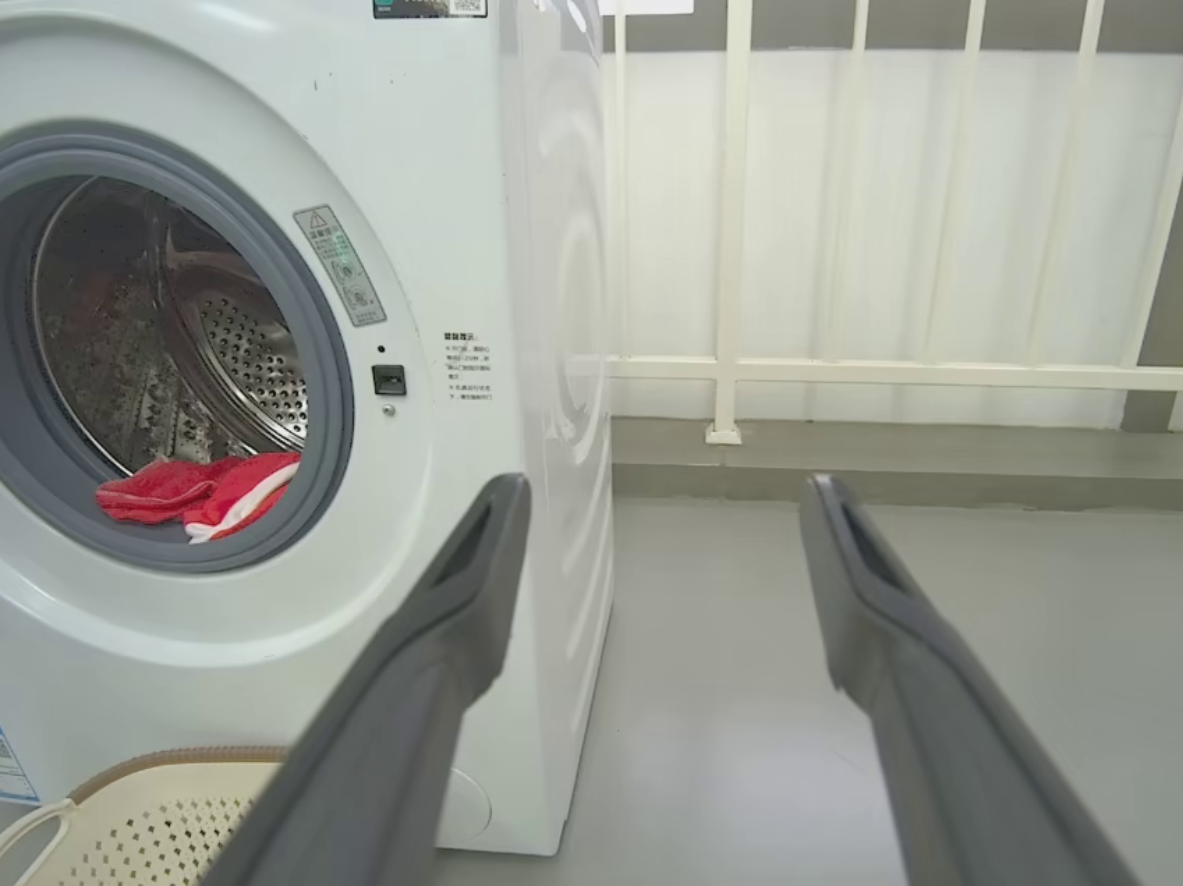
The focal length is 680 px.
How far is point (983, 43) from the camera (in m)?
1.227
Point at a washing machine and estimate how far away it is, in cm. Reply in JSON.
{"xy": [176, 159], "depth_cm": 44.5}
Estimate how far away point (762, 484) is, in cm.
137.2
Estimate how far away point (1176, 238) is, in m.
1.274
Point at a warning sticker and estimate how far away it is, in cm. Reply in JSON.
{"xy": [318, 222], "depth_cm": 45.1}
